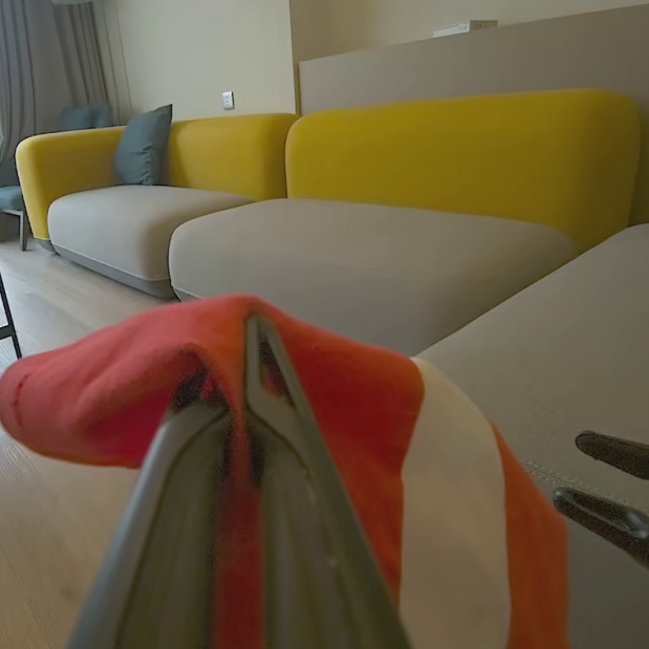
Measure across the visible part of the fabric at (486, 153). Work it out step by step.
True size ≈ 109.4 cm
Edges: (295, 124), (634, 177)
Size in pixels = √((634 − 295)² + (177 − 124)²) = 343 px
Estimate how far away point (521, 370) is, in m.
0.595
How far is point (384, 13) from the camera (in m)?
2.229
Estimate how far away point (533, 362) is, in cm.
61.0
